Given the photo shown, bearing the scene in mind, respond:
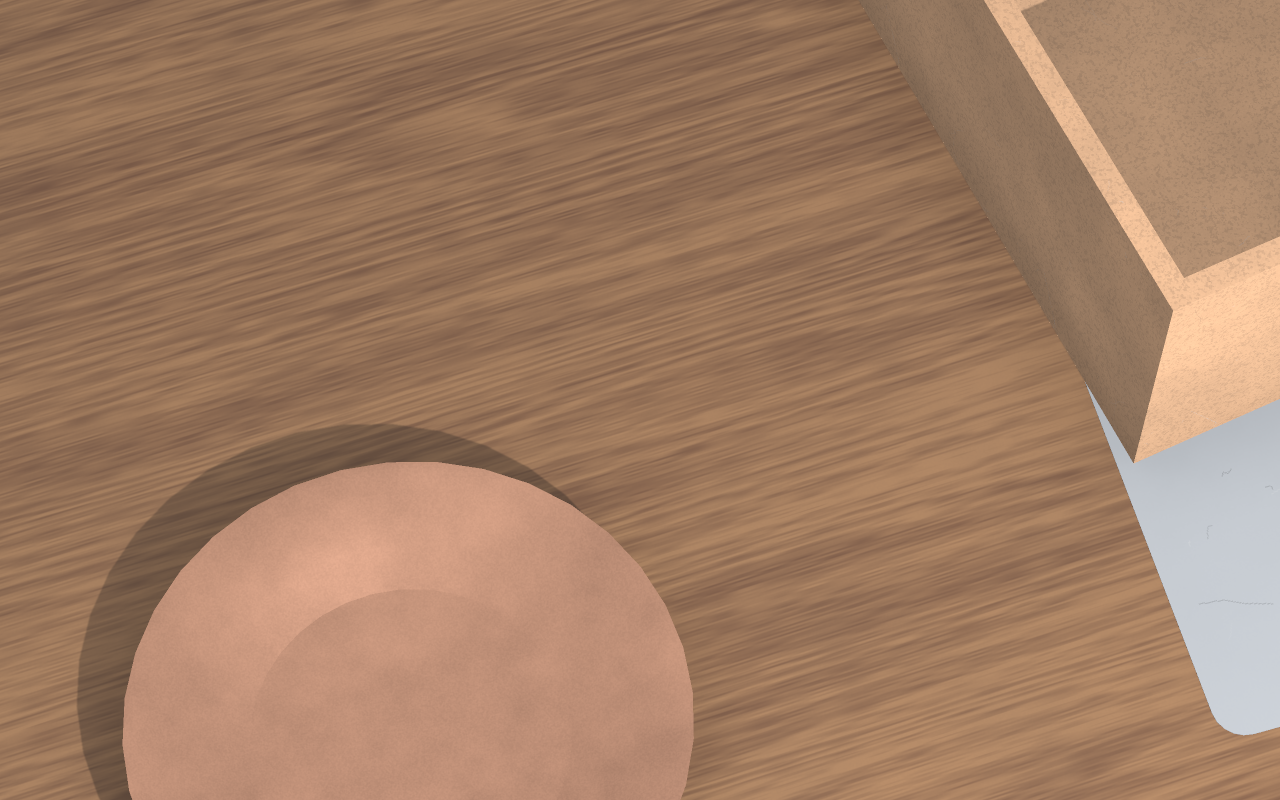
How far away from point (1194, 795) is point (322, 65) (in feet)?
1.438

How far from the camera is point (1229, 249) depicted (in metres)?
1.550

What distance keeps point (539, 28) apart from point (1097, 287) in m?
0.260

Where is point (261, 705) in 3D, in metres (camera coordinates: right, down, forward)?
(-0.135, 0.109, 1.464)

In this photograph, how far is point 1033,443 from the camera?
151.7 centimetres

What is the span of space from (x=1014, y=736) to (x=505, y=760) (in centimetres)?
18.1

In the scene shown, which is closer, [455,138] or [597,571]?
[597,571]

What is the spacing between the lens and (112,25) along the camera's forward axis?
1.596m

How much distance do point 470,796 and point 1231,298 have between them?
12.52 inches

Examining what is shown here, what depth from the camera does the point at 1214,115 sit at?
62.07 inches

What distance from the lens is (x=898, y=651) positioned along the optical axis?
147.9cm

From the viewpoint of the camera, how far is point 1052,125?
144.6cm

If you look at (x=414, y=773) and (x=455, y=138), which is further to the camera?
(x=455, y=138)

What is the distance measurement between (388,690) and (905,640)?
0.187 metres

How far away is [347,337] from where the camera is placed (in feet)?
5.036

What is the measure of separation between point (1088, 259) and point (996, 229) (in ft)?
0.300

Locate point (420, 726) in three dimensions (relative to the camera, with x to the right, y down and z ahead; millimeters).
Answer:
(-78, 116, 1461)

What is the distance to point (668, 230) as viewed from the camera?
1.556 m

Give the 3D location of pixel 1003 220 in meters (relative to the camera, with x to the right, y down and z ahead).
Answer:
(0.136, -0.067, 1.542)

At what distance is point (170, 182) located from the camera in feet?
5.133
